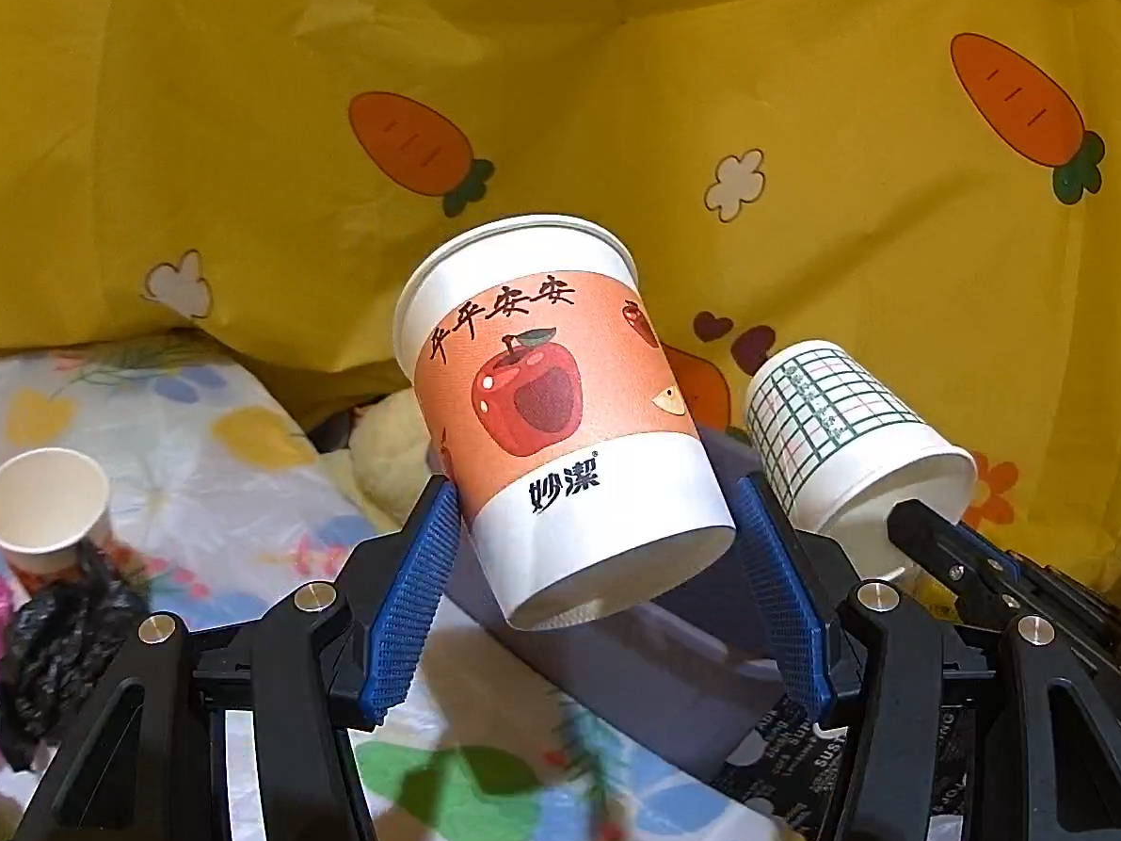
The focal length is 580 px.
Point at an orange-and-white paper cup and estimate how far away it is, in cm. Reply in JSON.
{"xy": [554, 411], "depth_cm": 10.7}
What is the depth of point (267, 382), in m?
0.464
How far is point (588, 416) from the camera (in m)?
0.106
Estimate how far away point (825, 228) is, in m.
0.447
